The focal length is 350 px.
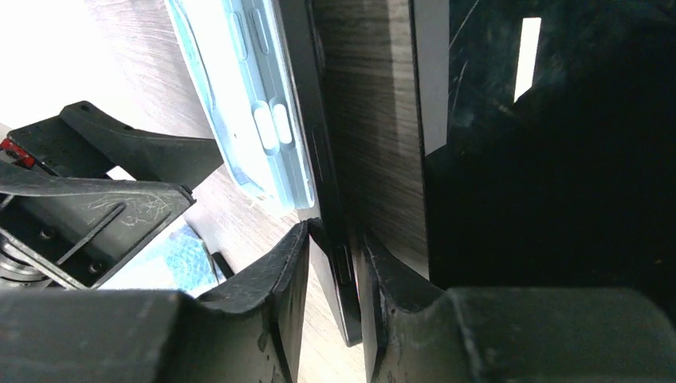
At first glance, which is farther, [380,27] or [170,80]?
[170,80]

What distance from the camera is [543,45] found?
0.062 m

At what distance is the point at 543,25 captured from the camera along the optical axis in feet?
0.197

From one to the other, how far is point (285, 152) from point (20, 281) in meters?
0.204

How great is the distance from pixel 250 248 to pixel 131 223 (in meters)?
0.156

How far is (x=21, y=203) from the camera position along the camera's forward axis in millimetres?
181

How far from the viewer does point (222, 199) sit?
0.337 metres

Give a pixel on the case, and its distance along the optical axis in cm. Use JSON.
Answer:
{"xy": [255, 120], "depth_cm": 15.6}

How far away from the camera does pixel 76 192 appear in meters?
0.176

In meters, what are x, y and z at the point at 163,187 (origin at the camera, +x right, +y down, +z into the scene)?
(-0.093, -0.002, 0.181)

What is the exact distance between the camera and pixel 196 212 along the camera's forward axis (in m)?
0.500

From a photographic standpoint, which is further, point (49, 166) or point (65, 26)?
point (65, 26)

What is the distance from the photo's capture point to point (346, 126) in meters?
0.126

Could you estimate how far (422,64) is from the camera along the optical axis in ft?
0.276

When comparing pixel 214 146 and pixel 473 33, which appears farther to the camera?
pixel 214 146

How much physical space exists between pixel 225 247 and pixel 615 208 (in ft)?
1.418

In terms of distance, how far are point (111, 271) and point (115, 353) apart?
0.198m

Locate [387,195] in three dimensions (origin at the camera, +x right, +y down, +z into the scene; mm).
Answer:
(17, 1, 125)
